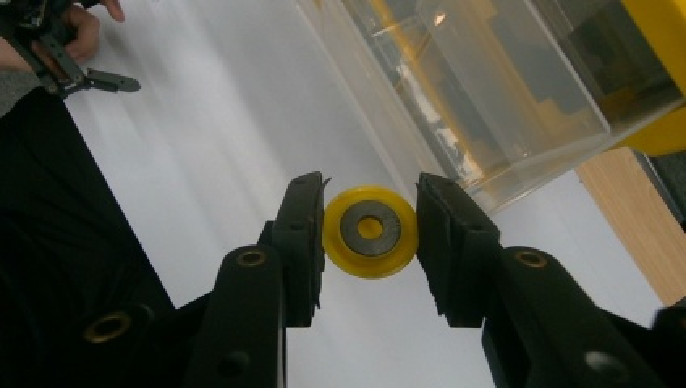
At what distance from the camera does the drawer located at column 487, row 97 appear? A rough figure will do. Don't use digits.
Eight inches.
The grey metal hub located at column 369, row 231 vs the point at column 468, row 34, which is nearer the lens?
The grey metal hub located at column 369, row 231.
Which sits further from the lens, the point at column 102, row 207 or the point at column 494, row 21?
The point at column 102, row 207.
